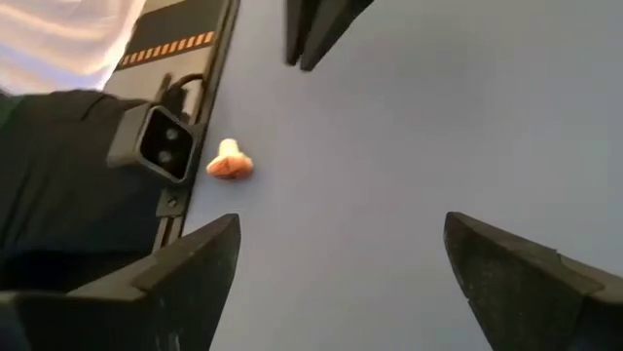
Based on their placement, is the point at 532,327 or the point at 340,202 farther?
the point at 340,202

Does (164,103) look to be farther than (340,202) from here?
Yes

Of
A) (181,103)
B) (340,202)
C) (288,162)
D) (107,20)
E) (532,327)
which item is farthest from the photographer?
(107,20)

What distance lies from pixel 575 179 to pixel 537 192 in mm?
18

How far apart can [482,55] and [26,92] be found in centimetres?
196.7

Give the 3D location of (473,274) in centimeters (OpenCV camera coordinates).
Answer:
(4.7, 2.9, 9.2)

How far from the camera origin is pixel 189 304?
0.07m

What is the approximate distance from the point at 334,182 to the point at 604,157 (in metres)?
0.14

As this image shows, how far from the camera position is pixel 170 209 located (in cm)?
22.8

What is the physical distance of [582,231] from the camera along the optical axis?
0.14 m

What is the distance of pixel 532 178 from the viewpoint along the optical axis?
163 millimetres

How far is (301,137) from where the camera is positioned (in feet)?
0.74

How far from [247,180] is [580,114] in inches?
7.93

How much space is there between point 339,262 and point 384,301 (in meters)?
0.03

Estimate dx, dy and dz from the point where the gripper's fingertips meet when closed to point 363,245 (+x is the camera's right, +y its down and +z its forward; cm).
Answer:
(1.8, 2.1, 6.7)

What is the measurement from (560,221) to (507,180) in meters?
0.03

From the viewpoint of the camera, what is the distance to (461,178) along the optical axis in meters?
0.17

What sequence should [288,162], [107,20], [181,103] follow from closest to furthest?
[288,162] → [181,103] → [107,20]

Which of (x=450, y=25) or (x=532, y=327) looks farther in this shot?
(x=450, y=25)

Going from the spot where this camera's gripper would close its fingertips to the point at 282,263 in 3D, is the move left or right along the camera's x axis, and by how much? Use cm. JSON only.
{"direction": "left", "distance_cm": 2.7}

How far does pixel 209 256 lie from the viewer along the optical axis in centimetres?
8.4

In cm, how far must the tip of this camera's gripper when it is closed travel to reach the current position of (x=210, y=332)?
5.1

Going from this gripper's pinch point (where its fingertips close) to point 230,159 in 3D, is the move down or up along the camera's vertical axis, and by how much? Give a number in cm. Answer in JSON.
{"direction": "up", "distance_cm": 2.8}

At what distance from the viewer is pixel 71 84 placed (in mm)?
1673

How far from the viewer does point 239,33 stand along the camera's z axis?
0.31 m

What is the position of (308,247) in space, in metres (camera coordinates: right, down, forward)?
(-0.002, 0.043, 0.186)

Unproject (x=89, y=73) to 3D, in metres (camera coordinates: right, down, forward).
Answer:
(-1.249, -0.560, 1.762)
